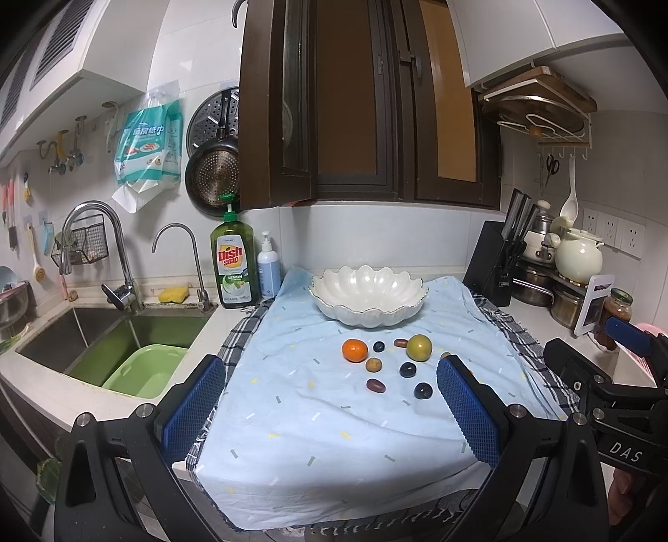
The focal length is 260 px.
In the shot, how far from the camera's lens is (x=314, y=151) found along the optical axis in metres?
0.65

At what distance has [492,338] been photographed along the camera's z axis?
471 mm

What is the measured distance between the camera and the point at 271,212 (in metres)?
0.69

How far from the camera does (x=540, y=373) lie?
35.5 cm

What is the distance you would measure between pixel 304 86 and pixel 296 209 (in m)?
0.36

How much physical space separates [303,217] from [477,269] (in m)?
0.54

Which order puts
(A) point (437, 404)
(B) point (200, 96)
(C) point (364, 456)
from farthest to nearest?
(B) point (200, 96)
(A) point (437, 404)
(C) point (364, 456)

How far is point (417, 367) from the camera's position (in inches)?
16.66

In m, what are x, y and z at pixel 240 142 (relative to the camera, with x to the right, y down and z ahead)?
(-0.156, -0.241, 0.373)

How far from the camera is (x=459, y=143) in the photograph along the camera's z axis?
0.70 meters

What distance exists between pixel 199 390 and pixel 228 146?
0.67 m

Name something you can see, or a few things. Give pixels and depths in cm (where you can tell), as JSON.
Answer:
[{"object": "light blue cloth", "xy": [326, 413], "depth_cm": 33.2}, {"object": "green basin", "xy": [144, 371], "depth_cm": 61.4}, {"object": "green round fruit", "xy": [418, 347], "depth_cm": 42.8}, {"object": "sink", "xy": [105, 334]}, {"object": "white scalloped bowl", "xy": [370, 296], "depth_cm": 69.1}]

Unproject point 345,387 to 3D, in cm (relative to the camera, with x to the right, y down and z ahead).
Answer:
(2.2, 16.5, 38.5)

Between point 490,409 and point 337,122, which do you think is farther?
point 337,122

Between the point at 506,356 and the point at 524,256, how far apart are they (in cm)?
39.7

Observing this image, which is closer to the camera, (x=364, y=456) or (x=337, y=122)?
(x=364, y=456)

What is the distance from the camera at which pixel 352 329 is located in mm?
552

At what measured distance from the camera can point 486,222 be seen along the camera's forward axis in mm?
615
